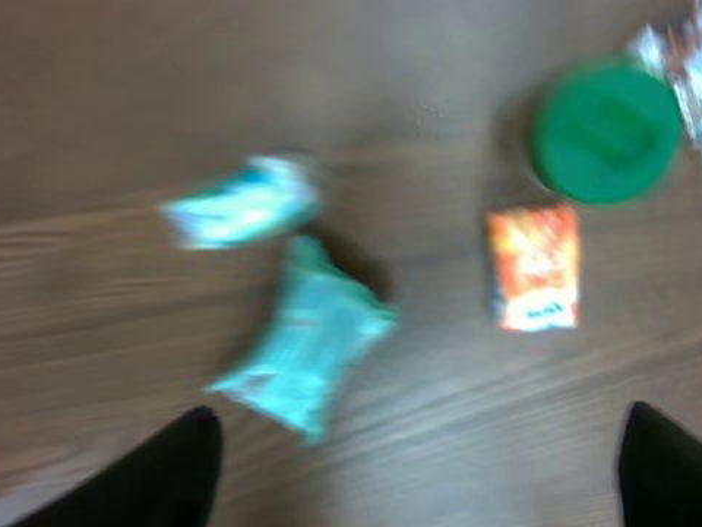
<question>In a mirrored copy of this image, which would be further right, the orange snack packet @ column 534, row 233 or the light blue pouch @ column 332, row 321?</question>
<answer>the light blue pouch</answer>
<question>If this photo were rotated 90 degrees clockwise, would the light blue pouch be above or below the orange snack packet @ column 534, row 233?</question>
<answer>above</answer>
<question>If the items were numbered upward starting from the bottom of the picture, which of the light blue pouch or the orange snack packet @ column 534, row 233 gets the smaller number?</question>
<answer>the light blue pouch</answer>
